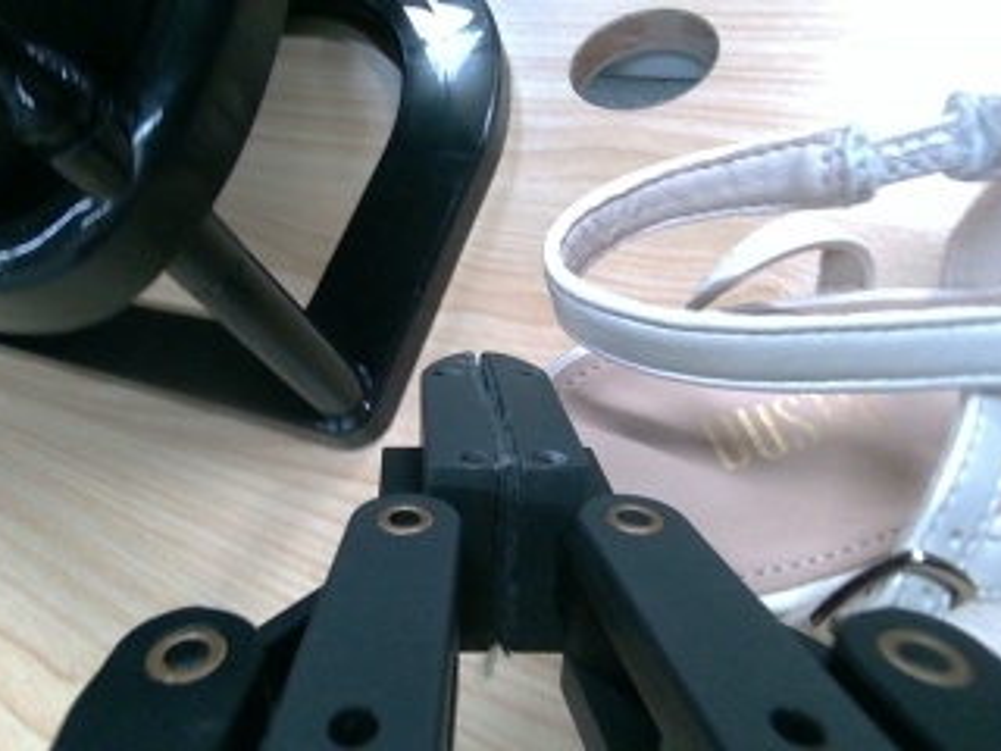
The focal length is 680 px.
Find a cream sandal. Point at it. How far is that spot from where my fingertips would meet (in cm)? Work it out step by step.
Where the fingertips would meet: at (477, 414), depth ≈ 11.2 cm
Cream sandal: at (774, 414), depth ≈ 16.5 cm
Forward = object depth − fingertip depth = 16.5 − 11.2 = 5.3 cm
Right of the fingertips ≈ 7.6 cm
Down from the fingertips ≈ 0.3 cm
Distance = √(forward² + right² + down²) = √(5.3² + 7.6² + 0.3²) = 9.3 cm
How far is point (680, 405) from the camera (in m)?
0.174
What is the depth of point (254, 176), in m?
0.280
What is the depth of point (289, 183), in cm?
27.1
